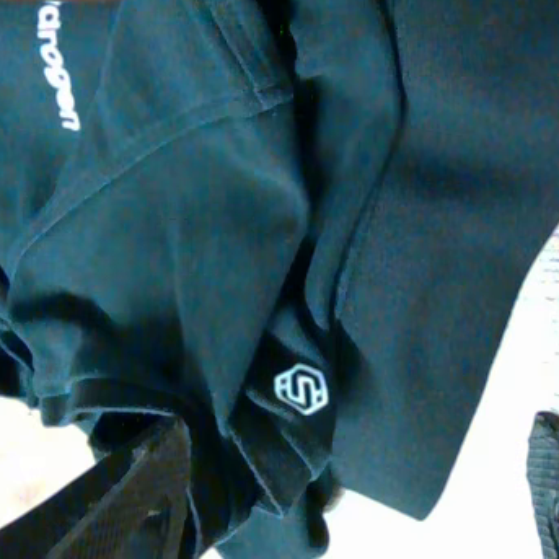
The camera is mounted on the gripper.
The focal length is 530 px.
Input: So, are my fingers currently right of the small white logo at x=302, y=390? (yes/no)
Output: yes
Input: in this photo, which way does the small white logo have to slide to end up at the gathered black fabric at x=204, y=189: right or left?
Output: left
Input: gripper goes 2 inches forward, fingertips past the gathered black fabric at x=204, y=189? (yes/no)
Output: no
Input: On screen, must the gathered black fabric at x=204, y=189 move down or up to reach the small white logo?
Output: down
